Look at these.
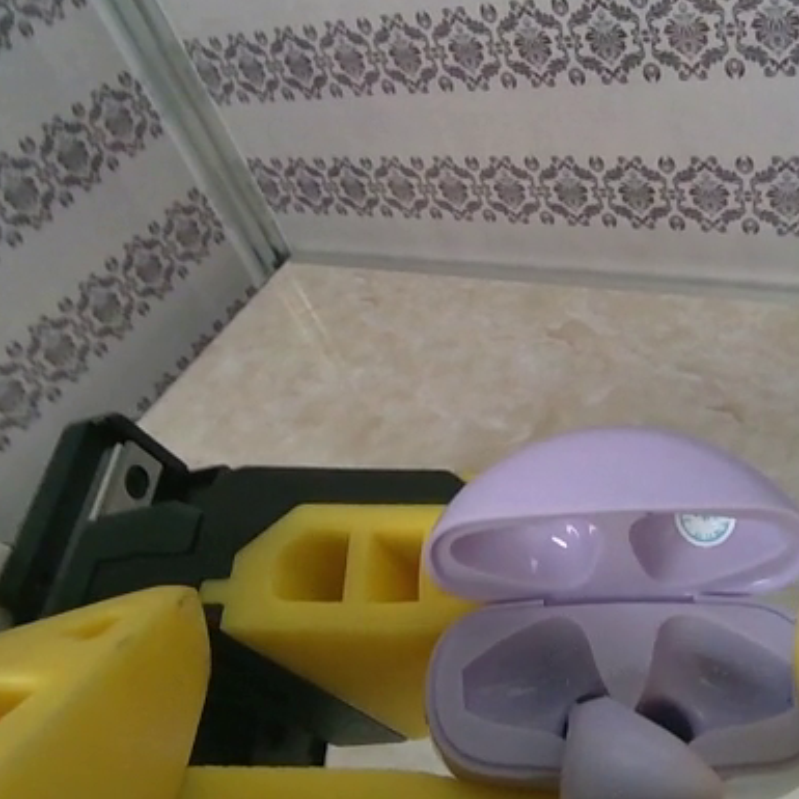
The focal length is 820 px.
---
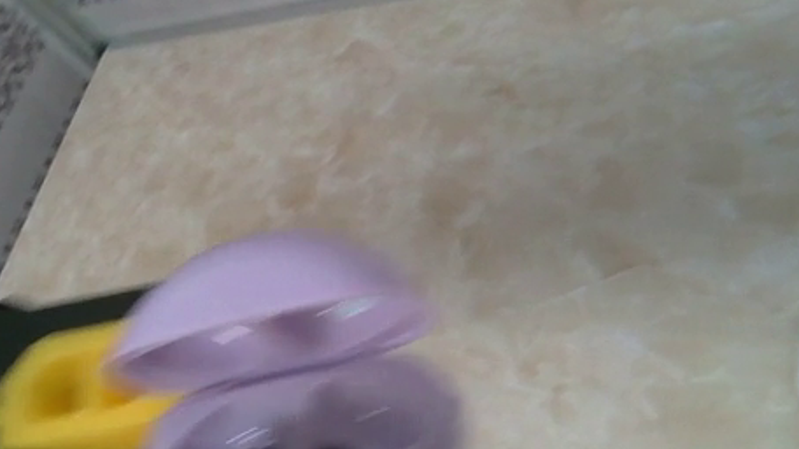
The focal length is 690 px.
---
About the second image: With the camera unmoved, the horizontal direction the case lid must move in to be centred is right.
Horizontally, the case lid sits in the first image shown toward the right.
